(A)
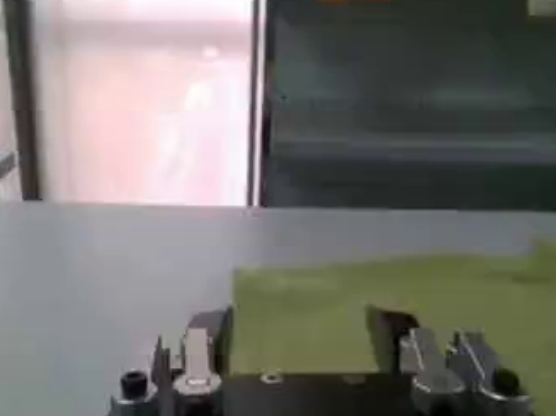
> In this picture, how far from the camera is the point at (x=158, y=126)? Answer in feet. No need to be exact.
6 ft
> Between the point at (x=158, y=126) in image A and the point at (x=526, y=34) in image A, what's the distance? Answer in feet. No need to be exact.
4 ft
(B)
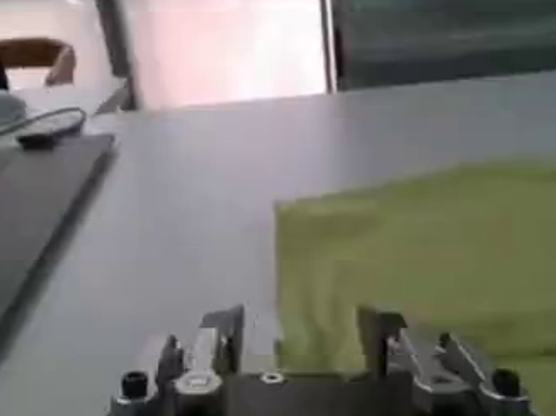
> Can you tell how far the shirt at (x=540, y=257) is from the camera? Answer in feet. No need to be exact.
1 ft
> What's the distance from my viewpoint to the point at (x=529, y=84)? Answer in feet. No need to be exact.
2 ft
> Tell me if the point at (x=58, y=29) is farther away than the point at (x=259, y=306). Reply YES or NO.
YES
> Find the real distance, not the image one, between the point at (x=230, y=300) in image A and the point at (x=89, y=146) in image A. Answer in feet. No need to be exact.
5 ft
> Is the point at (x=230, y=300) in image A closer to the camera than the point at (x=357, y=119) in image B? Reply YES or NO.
YES
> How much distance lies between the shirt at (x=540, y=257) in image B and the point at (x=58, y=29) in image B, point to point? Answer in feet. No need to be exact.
6 ft
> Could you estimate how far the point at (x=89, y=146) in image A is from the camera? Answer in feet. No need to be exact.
6 ft
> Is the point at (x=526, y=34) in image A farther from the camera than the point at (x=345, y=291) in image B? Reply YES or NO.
YES
